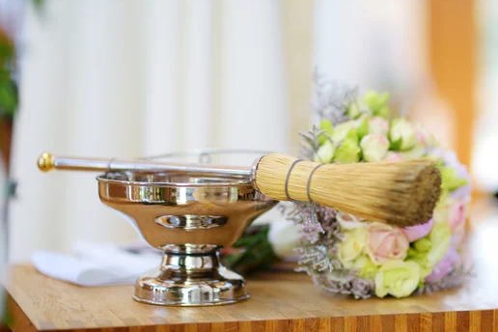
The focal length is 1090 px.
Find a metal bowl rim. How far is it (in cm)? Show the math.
Location: (176, 184)
Opposite edges: (96, 179), (251, 184)
Apparent span = sqrt((251 - 96)^2 + (184 - 179)^2) = 155 px
Actual span: about 15.3 cm
Distance = focal length * actual span / apparent span = 1090 * 15.3 / 155 = 107.6 cm
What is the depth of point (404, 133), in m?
1.169
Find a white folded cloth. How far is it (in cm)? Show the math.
Location: (98, 263)
Opposite edges: (34, 265), (160, 261)
Apparent span = sqrt((160 - 34)^2 + (265 - 261)^2) = 126 px
Actual span: about 15.0 cm
Distance = focal length * actual span / apparent span = 1090 * 15.0 / 126 = 129.8 cm
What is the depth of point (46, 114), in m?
1.693
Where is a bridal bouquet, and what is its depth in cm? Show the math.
Location: (373, 242)
Opposite edges: (348, 90), (402, 296)
Apparent span = sqrt((402 - 348)^2 + (296 - 90)^2) = 213 px
Actual span: about 22.5 cm
Distance = focal length * actual span / apparent span = 1090 * 22.5 / 213 = 115.1 cm
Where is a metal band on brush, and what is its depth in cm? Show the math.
Location: (288, 178)
Opposite edges: (288, 200), (296, 159)
Apparent span = sqrt((296 - 288)^2 + (200 - 159)^2) = 42 px
Actual span: about 3.9 cm
Distance = focal length * actual span / apparent span = 1090 * 3.9 / 42 = 101.2 cm
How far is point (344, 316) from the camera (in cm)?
104.3
